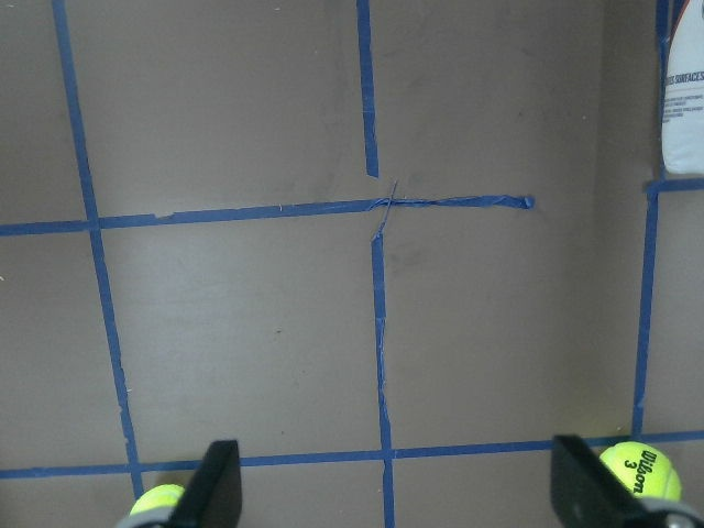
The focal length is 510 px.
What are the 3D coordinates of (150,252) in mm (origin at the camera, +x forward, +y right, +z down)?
(447, -178, -12)

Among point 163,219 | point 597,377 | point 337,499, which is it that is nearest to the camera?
point 163,219

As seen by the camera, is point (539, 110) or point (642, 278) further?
point (642, 278)

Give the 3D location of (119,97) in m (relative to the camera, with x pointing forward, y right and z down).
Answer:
(0.418, -0.192, -0.138)

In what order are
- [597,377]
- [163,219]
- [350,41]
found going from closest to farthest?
[350,41] < [163,219] < [597,377]

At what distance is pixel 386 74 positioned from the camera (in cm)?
41.3

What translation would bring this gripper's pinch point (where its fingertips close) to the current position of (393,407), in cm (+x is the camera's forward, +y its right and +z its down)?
(31.9, 2.5, 7.5)

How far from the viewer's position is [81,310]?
45.9cm

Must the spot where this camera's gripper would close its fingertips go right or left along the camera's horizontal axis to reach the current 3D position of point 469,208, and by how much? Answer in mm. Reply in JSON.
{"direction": "right", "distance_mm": 87}

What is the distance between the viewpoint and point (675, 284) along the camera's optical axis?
451 mm

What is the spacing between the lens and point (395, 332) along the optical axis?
46.2cm

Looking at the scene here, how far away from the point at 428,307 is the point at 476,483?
0.613 feet

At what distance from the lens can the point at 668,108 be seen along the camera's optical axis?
1.270ft

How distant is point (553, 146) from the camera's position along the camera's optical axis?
16.76 inches

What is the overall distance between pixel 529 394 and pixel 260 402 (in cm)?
25.1

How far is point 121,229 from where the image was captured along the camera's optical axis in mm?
443

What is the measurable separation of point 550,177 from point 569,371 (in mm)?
179

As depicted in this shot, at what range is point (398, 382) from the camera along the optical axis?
1.552ft

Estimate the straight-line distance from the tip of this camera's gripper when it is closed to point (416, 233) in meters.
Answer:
0.297

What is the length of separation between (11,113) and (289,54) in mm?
237

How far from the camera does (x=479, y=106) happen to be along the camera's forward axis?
0.419 meters

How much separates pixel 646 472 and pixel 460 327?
0.639 ft

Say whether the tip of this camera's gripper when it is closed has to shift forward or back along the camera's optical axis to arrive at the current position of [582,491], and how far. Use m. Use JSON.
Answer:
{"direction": "back", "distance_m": 0.036}

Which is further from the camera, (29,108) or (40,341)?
(40,341)

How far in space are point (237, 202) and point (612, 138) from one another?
319 mm

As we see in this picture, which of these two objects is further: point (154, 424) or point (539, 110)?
point (154, 424)

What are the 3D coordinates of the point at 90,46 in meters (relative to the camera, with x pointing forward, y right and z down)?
(0.410, -0.212, -0.177)
